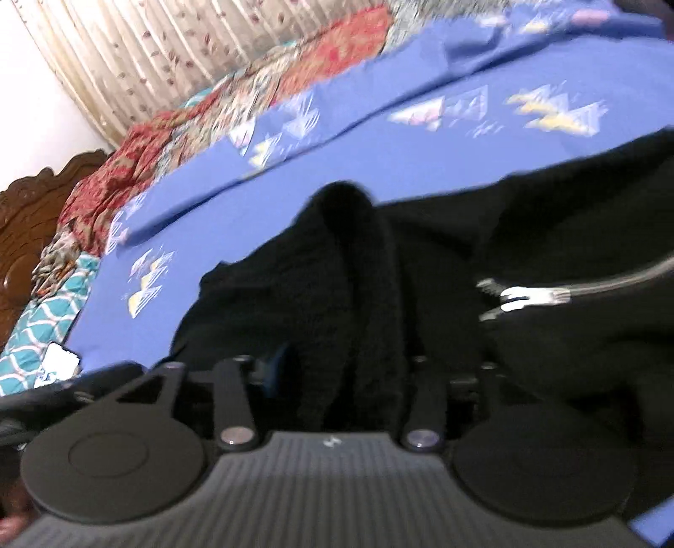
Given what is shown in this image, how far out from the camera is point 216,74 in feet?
3.493

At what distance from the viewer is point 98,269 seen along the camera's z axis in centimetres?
72.2

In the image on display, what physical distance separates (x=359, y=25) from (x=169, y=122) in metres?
0.786

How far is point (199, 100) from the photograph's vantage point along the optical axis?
3.542 feet

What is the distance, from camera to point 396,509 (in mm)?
38

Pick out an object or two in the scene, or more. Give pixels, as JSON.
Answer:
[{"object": "zipper", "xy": [527, 295]}]

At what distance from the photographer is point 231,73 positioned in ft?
3.340

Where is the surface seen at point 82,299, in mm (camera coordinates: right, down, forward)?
(-702, 62, 670)

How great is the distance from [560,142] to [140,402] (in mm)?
333

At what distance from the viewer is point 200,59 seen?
1.001m

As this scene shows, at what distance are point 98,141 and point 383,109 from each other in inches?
64.65

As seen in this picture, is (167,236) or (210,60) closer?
(167,236)

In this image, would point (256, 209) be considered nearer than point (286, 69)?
Yes

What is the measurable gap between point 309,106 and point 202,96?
2.970 ft

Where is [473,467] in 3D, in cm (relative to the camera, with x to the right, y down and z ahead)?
(2.5, 3.4, 4.5)

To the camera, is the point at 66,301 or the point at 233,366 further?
the point at 66,301

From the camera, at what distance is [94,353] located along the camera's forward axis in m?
0.418

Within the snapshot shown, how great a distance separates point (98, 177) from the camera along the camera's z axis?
2.805 ft
